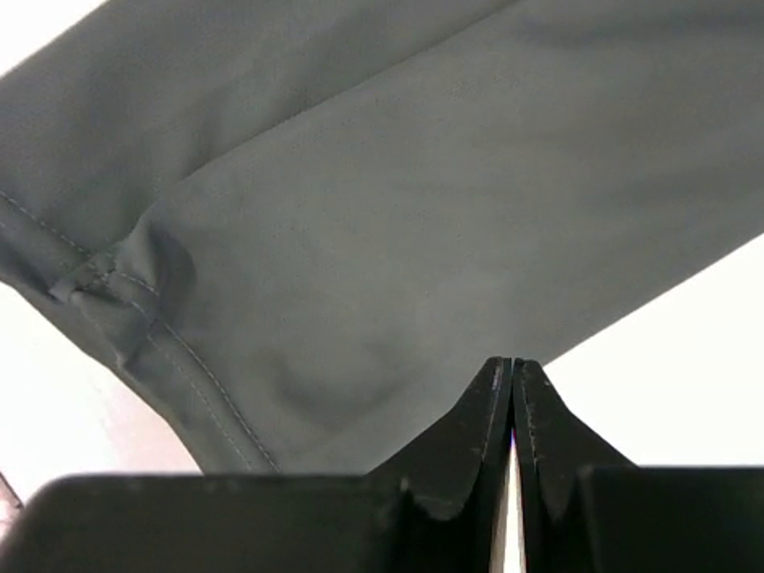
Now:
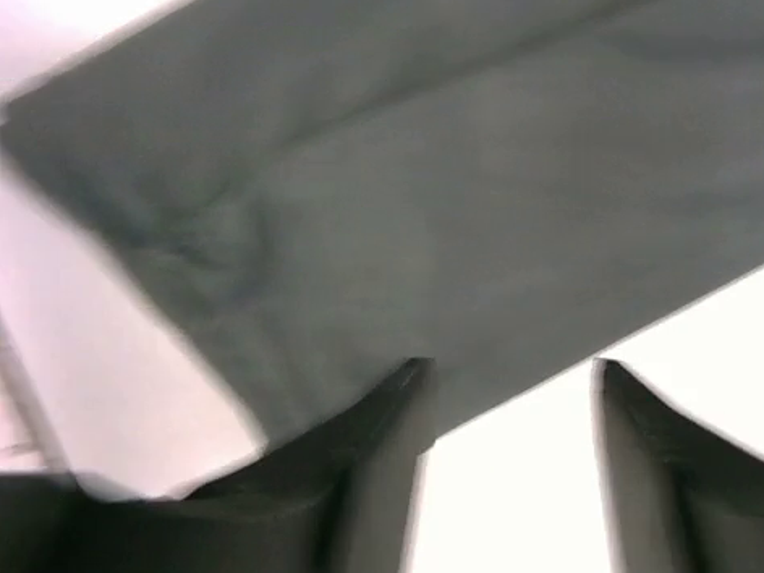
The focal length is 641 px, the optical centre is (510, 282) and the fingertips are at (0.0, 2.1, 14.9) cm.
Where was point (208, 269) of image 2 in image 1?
[114, 305]
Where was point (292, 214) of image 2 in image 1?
[197, 240]
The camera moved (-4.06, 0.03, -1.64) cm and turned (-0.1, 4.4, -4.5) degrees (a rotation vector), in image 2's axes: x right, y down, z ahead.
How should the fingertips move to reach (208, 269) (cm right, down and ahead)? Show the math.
In image 1: (114, 305)
Lens distortion: small
Without the rotation = (114, 305) rotated by (0.1, -4.4, 4.5) degrees = (42, 270)
Parallax in x = 42 - 208 = -166 px
Pixels from centre = 42 - 510 = -468 px
Depth = (focal length · move right - pixels from centre · move ahead) / parallax = (641 · (-4.06) - (-468) · (-1.64)) / (-166) = (-2602.46 - 767.52) / (-166) = -3369.98 / (-166) = 20.3 cm
Right of the camera = (x - centre x) · depth / focal length = (208 - 510) · 20.3 / 641 = -9.6 cm
Down from the camera = (y - centre y) · depth / focal length = (269 - 282) · 20.3 / 641 = -0.4 cm
Offset = (right, down, depth) - fingertips = (-9.6, -0.4, 20.3) - (0.0, 2.1, 14.9) = (-9.6, -2.5, 5.4) cm
Between the fingers? no
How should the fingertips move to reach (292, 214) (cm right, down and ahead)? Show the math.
In image 1: (197, 240)
Lens distortion: small
Without the rotation = (197, 240) rotated by (0.1, -4.4, 4.5) degrees = (138, 210)
Parallax in x = 138 - 292 = -154 px
Pixels from centre = 138 - 510 = -372 px
Depth = (focal length · move right - pixels from centre · move ahead) / parallax = (641 · (-4.06) - (-372) · (-1.64)) / (-154) = (-2602.46 - 610.08) / (-154) = -3212.54 / (-154) = 20.9 cm
Right of the camera = (x - centre x) · depth / focal length = (292 - 510) · 20.9 / 641 = -7.1 cm
Down from the camera = (y - centre y) · depth / focal length = (214 - 282) · 20.9 / 641 = -2.2 cm
Offset = (right, down, depth) - fingertips = (-7.1, -2.2, 20.9) - (0.0, 2.1, 14.9) = (-7.1, -4.3, 6.0) cm
Between the fingers? no
